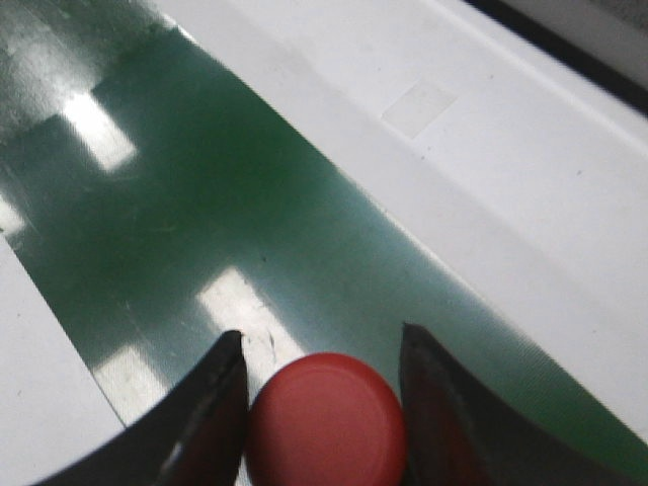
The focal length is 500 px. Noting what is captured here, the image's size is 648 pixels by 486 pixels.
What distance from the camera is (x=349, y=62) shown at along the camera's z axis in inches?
14.87

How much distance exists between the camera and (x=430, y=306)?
21.7cm

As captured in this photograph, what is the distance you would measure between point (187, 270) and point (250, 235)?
0.111ft

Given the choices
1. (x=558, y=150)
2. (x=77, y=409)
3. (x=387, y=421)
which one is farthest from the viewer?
(x=558, y=150)

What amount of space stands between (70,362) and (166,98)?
16.4 cm

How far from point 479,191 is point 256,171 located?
0.15 m

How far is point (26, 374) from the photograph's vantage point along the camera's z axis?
0.964 ft

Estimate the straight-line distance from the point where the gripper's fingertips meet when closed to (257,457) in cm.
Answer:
2.5

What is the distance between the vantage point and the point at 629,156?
0.32 m

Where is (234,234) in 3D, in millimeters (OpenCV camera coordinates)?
(-42, 1, 244)

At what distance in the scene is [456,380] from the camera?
0.287 feet

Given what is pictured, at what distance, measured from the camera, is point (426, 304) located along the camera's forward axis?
218mm

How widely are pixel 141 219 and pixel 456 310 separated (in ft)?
0.52

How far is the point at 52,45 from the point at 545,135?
1.058 ft

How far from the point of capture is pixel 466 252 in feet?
0.99

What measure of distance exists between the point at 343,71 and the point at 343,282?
0.21 meters

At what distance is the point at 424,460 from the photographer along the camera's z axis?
9.4cm

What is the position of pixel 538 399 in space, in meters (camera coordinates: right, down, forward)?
(0.084, 0.065, 0.195)

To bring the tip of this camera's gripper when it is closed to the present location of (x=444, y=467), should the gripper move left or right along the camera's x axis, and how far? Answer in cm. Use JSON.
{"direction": "right", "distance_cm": 1.7}

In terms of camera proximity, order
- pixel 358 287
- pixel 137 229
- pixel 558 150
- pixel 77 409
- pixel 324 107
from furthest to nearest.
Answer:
pixel 324 107
pixel 558 150
pixel 77 409
pixel 137 229
pixel 358 287

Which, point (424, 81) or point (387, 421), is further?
point (424, 81)

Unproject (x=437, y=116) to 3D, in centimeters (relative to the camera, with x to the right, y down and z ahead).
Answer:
(8.1, -8.0, 34.8)

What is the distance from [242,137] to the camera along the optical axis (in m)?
0.27

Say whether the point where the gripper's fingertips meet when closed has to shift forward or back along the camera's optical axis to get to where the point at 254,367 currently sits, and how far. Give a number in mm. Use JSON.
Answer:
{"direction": "forward", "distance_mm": 98}

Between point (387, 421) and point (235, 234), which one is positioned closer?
point (387, 421)

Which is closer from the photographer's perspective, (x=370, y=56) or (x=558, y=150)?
(x=558, y=150)

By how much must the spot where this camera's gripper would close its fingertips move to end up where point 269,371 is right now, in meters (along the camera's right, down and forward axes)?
(-0.025, 0.027, 0.096)
